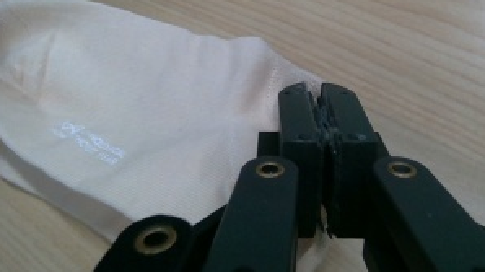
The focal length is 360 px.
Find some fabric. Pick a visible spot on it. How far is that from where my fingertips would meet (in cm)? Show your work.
Where the fingertips would meet: at (313, 114), depth ≈ 11.2 cm
Fabric: at (122, 105), depth ≈ 15.8 cm
Ahead = object depth − fingertip depth = 15.8 − 11.2 = 4.6 cm
Right of the fingertips ≈ -8.2 cm
Down from the fingertips ≈ -0.2 cm
Distance = √(ahead² + right² + down²) = √(4.6² + (-8.2)² + (-0.2)²) = 9.4 cm
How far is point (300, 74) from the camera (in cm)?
14.0
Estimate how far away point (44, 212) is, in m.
0.148
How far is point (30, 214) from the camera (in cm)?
14.9
